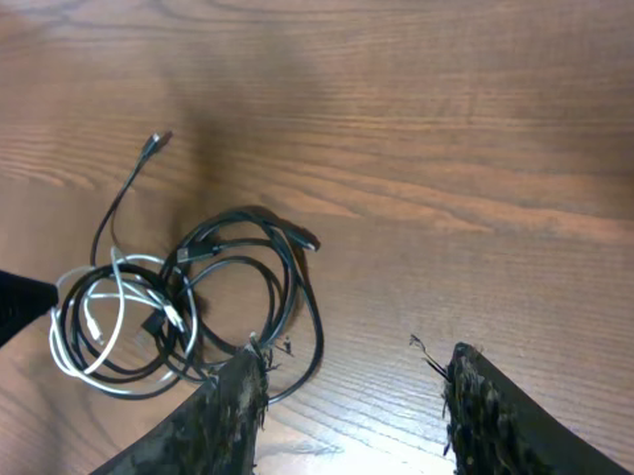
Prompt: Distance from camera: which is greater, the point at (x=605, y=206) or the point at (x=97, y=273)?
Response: The point at (x=97, y=273)

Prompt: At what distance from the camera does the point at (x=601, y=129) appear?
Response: 28.3 centimeters

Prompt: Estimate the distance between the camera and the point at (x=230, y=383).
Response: 7.8 centimeters

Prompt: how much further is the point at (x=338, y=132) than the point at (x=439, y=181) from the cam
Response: 5.2 centimeters

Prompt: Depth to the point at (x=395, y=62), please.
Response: 36.9 centimeters

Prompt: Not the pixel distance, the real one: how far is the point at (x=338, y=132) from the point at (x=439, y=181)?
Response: 10.4 centimeters

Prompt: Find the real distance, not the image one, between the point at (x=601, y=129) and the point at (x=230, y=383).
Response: 31.1 centimeters

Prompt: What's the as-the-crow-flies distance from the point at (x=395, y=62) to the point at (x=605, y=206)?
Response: 20.5 centimeters

